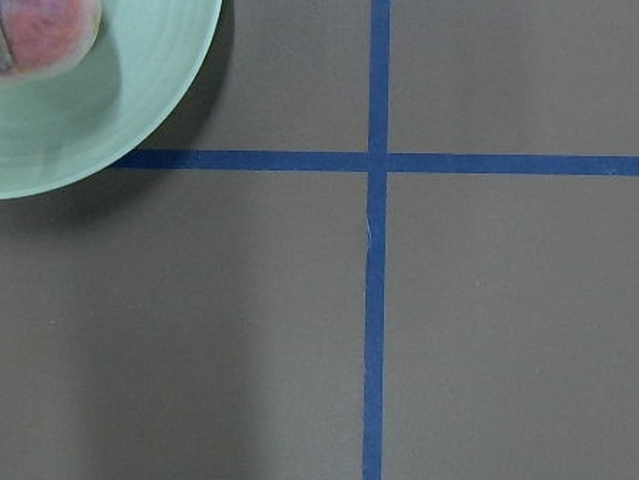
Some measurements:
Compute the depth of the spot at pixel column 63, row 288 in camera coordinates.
35.3 centimeters
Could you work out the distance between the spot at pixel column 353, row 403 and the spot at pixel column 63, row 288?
16.4 centimeters
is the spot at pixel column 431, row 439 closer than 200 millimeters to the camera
No
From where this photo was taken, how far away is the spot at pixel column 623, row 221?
34.9 centimeters
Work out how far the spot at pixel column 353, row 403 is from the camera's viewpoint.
35.5 centimeters
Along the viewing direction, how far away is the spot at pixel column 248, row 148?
34.9 centimeters
